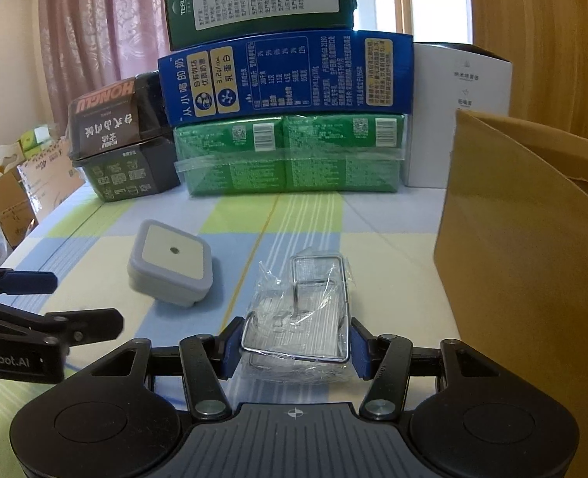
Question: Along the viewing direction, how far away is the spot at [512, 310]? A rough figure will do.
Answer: about 10 cm

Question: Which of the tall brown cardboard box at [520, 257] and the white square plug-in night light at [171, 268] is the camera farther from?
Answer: the white square plug-in night light

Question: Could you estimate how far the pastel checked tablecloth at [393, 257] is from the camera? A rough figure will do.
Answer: about 23 cm

